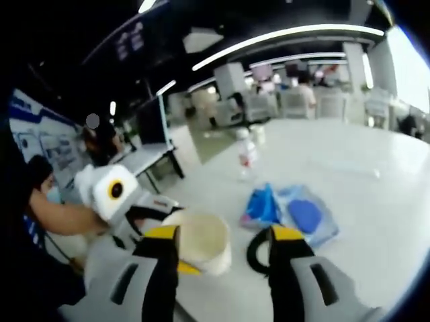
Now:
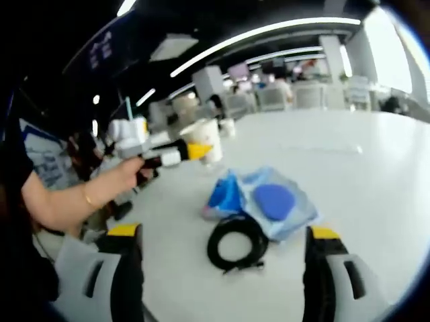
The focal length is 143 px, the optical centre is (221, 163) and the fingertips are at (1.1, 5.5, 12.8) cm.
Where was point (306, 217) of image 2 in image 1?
[330, 232]
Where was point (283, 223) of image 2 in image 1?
[313, 236]
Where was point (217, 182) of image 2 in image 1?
[253, 192]
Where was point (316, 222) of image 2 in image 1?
[338, 237]
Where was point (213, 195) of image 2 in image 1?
[251, 204]
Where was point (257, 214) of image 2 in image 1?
[292, 226]
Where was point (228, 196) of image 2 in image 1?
[266, 208]
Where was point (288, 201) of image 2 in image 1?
[316, 217]
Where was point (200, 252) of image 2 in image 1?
[240, 257]
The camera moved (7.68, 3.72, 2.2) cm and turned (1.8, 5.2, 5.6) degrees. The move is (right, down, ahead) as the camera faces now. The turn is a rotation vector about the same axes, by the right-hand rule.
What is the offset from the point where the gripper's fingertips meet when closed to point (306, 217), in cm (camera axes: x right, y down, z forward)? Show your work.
Same point in image 1: (330, 232)
Lens distortion: too large to triangulate
Estimated depth ≈ 20.7 cm
Right of the camera ≈ 14.9 cm
Down from the camera ≈ 9.5 cm
Offset = (right, down, depth) - fingertips = (14.9, 9.5, 20.7) - (1.1, 5.5, 12.8) = (13.8, 4.0, 7.9) cm
Would closing now pinch that exact spot? no
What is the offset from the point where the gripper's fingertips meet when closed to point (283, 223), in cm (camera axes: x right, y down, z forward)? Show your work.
Same point in image 1: (313, 236)
Lens distortion: too large to triangulate
Estimated depth ≈ 22.1 cm
Right of the camera ≈ 11.1 cm
Down from the camera ≈ 10.6 cm
Offset = (right, down, depth) - fingertips = (11.1, 10.6, 22.1) - (1.1, 5.5, 12.8) = (10.0, 5.1, 9.3) cm
Would closing now pinch that exact spot? no
